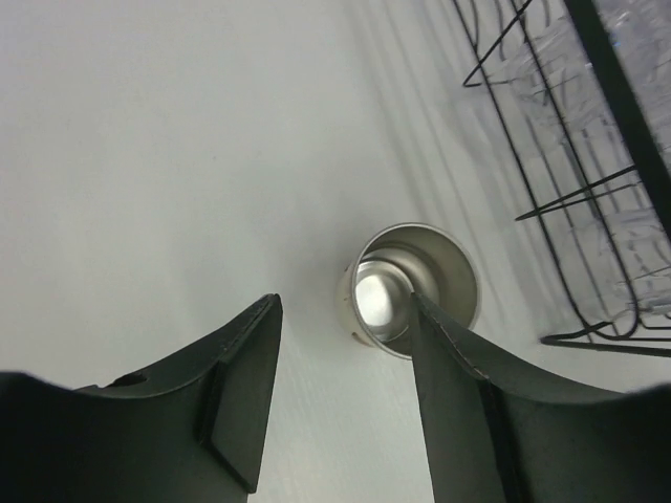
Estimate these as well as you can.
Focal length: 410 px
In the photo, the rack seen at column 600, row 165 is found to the right of the gripper.
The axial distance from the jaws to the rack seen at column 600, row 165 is 22cm.
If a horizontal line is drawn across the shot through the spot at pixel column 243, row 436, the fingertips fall above it.
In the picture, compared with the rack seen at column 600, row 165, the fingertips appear lower.
